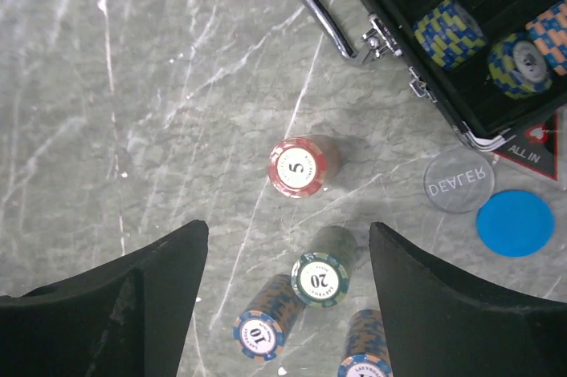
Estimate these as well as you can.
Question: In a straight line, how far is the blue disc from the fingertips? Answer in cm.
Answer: 19 centimetres

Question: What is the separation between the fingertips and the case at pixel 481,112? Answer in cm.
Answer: 16 centimetres

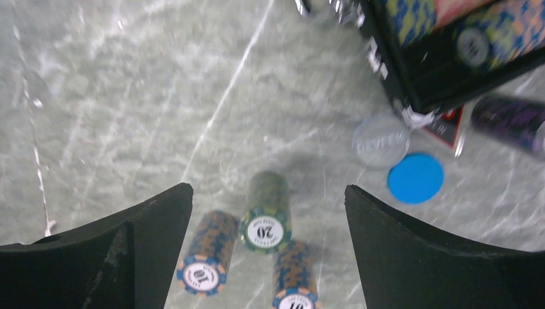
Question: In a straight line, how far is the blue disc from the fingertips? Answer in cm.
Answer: 17 centimetres

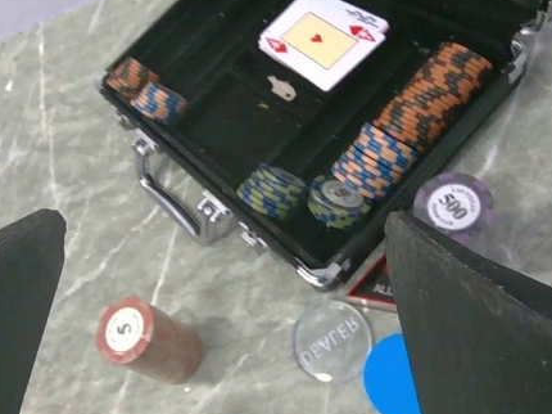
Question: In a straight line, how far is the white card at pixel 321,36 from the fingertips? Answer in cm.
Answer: 32 centimetres

